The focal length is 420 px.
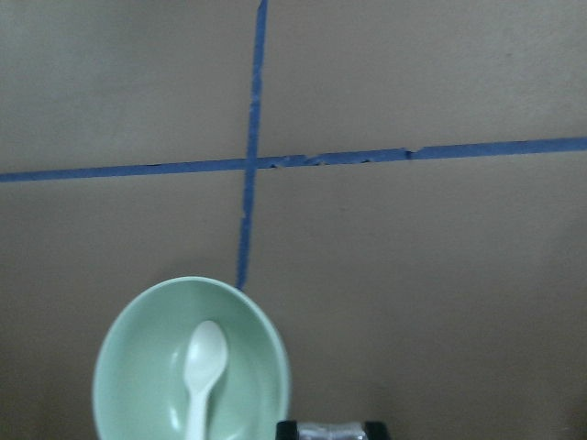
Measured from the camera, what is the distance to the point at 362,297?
30.3 cm

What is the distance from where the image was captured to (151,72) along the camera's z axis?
0.419 meters

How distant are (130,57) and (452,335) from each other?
0.395 metres

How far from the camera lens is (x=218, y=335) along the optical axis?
0.318 meters

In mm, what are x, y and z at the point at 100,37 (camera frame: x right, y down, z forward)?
(-209, -195, 455)

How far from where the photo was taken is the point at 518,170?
29.3 centimetres

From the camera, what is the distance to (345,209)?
323 mm

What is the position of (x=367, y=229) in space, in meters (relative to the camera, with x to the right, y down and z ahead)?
(0.054, 0.008, 0.314)

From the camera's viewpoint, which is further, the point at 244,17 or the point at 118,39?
the point at 118,39

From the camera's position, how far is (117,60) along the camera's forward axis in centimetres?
43.8

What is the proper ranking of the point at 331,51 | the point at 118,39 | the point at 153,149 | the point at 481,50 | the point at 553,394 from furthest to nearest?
1. the point at 118,39
2. the point at 153,149
3. the point at 331,51
4. the point at 481,50
5. the point at 553,394

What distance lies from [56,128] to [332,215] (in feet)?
1.027

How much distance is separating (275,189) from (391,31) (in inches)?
6.37

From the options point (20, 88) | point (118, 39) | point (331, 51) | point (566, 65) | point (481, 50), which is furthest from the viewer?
point (20, 88)

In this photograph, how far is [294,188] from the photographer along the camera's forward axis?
34.0 cm

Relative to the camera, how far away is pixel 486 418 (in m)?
0.261

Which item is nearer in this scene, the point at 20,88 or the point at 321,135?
the point at 321,135

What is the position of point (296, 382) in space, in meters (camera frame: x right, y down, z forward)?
(0.001, 0.117, 0.301)

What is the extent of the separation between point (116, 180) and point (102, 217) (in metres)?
0.037

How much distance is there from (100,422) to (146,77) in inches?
12.16

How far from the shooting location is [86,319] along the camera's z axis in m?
0.368

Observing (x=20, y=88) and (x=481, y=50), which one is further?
(x=20, y=88)

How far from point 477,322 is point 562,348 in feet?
0.163
